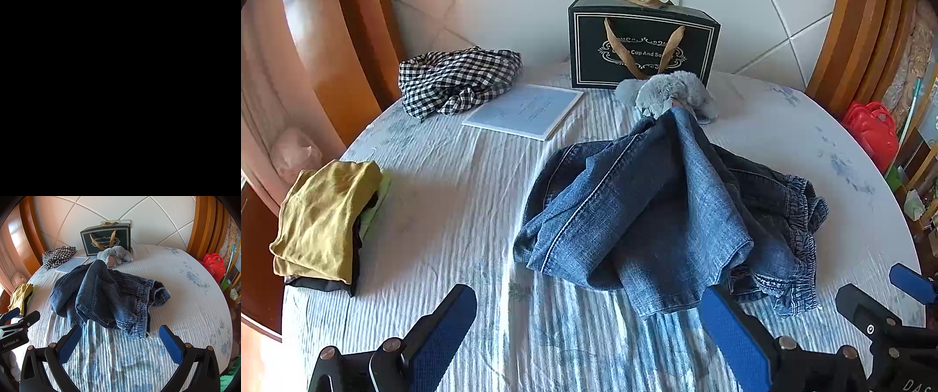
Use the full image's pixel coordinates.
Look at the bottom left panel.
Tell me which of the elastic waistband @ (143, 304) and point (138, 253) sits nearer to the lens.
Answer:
the elastic waistband @ (143, 304)
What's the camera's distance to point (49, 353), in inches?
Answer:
2.1 in
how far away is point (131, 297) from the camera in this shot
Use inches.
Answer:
10.6 in
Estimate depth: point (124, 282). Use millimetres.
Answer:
300 mm
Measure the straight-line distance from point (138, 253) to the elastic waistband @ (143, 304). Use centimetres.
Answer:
40.7 cm
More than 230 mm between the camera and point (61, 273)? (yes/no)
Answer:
yes
